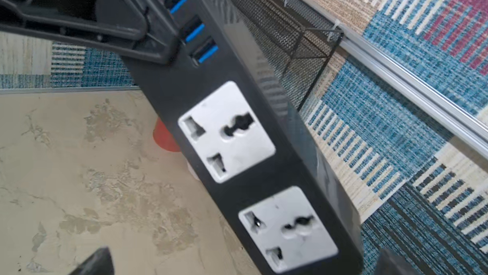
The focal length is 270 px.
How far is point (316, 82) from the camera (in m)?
0.539
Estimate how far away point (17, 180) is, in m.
0.441
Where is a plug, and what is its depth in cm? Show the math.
Pixel: (223, 130)
Endpoints: (203, 99), (247, 168)
Apparent span = √((247 − 203)² + (168 − 99)²) = 82 px
Real span ≈ 3.5 cm
Depth = focal length × real span / apparent span = 270 × 3.5 / 82 = 11.5 cm
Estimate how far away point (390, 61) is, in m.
0.437
